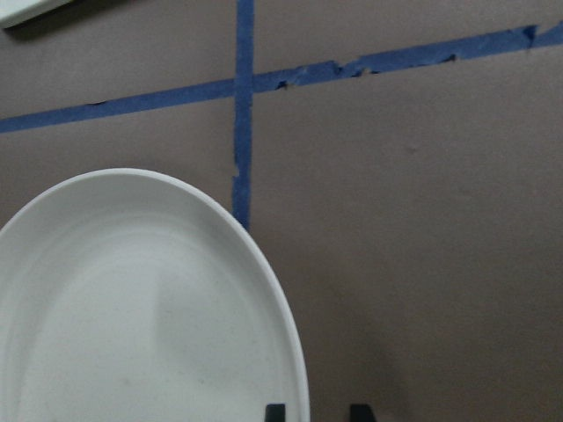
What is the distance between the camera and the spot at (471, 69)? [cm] Depth: 16.9 cm.
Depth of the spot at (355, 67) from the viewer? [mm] Roughly 186 mm from the viewpoint.
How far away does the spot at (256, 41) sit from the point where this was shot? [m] Approximately 0.206 m.
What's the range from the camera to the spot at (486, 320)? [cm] 15.5 cm.
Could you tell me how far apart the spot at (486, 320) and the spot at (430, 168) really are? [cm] Roughly 6.3 cm.
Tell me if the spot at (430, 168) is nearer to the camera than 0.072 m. No.
